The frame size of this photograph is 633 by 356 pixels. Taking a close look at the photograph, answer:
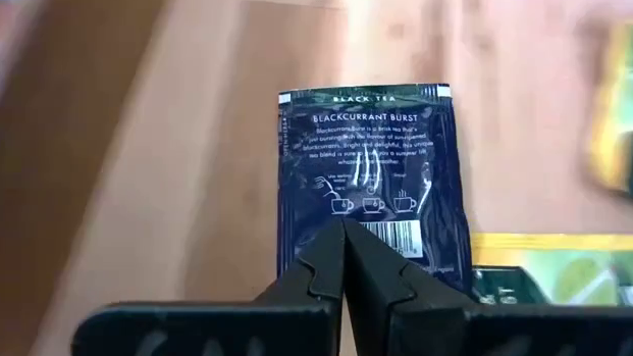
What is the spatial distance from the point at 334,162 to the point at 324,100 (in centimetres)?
2.4

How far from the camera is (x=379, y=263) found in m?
0.073

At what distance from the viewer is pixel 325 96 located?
12.2 cm

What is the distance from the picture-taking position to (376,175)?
0.372 feet

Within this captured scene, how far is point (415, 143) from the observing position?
0.117 m

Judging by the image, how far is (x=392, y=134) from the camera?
0.118 meters

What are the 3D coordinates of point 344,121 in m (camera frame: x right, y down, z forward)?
(0.010, -0.020, 0.119)

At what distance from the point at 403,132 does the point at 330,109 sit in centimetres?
2.7

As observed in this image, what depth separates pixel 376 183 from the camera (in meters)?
0.113

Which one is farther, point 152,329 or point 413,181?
point 413,181

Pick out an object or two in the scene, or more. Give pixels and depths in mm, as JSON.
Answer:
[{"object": "dark blue packet", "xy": [371, 176], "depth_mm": 113}]

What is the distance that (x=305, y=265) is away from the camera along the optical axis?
0.072 meters

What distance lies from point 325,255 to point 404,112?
0.222ft

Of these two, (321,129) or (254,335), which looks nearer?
(254,335)

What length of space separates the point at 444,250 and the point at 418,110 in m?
0.050

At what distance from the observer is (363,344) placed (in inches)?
3.08

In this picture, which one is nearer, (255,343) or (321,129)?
(255,343)

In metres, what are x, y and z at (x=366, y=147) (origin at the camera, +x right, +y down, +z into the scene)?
(0.018, -0.011, 0.116)
